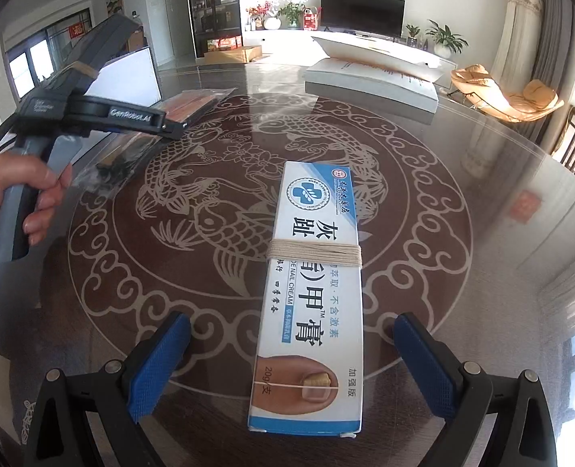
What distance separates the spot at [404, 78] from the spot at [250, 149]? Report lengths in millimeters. 303 mm
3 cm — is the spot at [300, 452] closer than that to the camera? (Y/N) N
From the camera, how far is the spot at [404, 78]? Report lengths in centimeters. 31.1 cm
